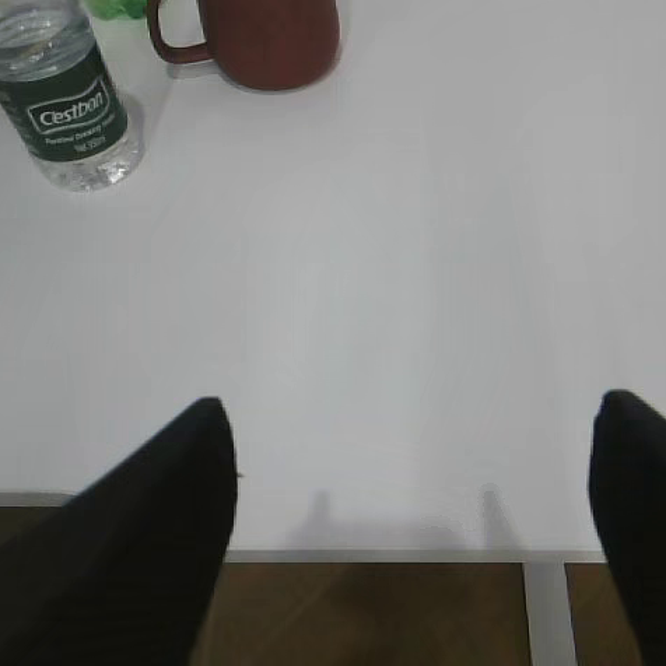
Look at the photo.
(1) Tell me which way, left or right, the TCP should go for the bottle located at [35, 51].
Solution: left
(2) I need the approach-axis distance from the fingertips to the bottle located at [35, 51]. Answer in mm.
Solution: 265
